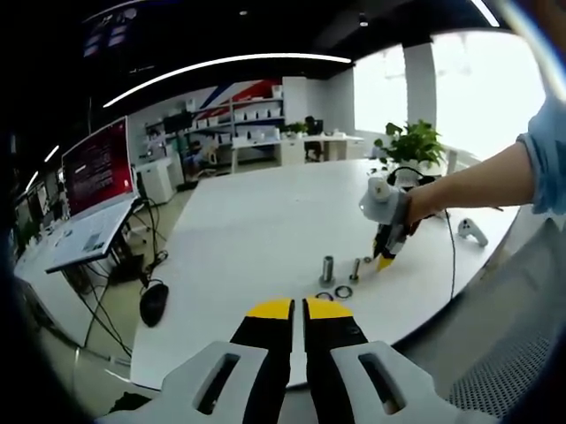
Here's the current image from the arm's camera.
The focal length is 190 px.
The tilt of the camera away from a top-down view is 63°.
